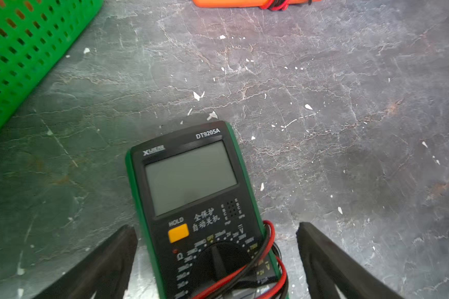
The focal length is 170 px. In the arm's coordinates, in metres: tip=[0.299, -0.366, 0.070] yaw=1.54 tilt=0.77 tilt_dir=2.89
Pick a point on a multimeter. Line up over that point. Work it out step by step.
Multimeter: at (202, 224)
Spot straight below the gripper: (211, 228)
Offset right in the picture ≈ -0.006 m
Offset up in the picture ≈ 0.003 m
Picture right, in the arm's axes = (cos(yaw), sin(yaw)) = (cos(1.54), sin(1.54)) = (0.031, 1.000)
Picture up, in the arm's axes = (-sin(yaw), cos(yaw)) = (-1.000, 0.031)
Move = offset right · picture right + offset up · picture up = -0.006 · (0.031, 1.000) + 0.003 · (-1.000, 0.031) = (-0.003, -0.006) m
Target = tip + move = (0.299, -0.366) + (-0.003, -0.006) = (0.296, -0.372) m
Length of the move = √((-0.003)² + (-0.006)²) = 0.007 m
Lined up to begin with (within 0.02 m)? 0.007 < 0.02, so yes
